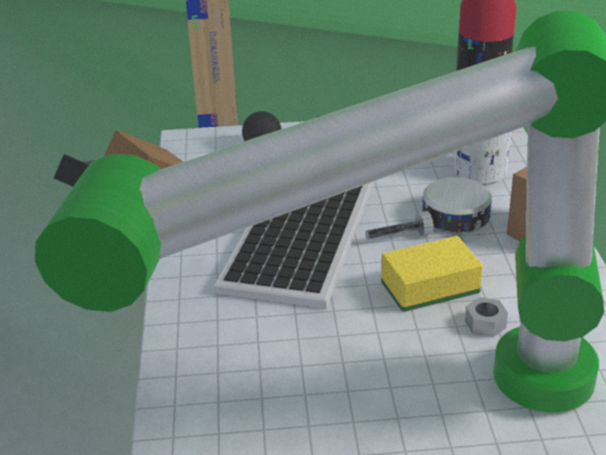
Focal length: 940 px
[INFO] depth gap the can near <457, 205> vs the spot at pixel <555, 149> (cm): 37.8
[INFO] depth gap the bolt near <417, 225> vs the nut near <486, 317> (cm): 15.6
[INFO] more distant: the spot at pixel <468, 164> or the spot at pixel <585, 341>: spot at pixel <468, 164>
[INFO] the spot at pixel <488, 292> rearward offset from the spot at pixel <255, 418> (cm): 15.2
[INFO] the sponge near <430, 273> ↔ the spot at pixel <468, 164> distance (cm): 26.3
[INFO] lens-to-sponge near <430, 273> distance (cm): 101.8
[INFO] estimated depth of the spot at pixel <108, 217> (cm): 59.6
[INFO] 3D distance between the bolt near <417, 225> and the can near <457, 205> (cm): 5.4
